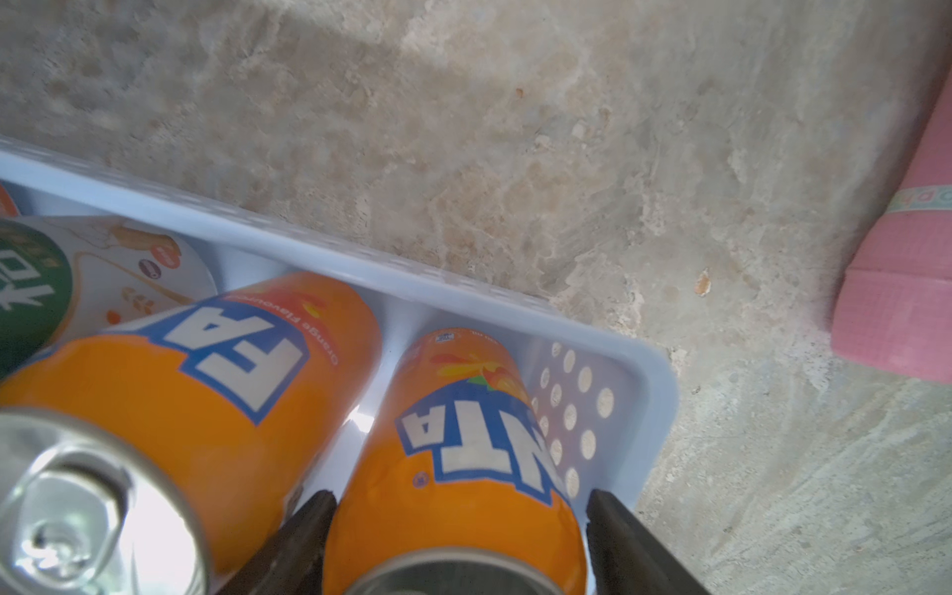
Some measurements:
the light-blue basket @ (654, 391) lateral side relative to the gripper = right
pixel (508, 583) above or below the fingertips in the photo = below
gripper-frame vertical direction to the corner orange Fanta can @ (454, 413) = up
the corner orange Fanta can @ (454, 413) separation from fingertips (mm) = 26
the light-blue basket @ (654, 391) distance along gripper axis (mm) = 9
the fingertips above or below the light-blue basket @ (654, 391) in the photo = below
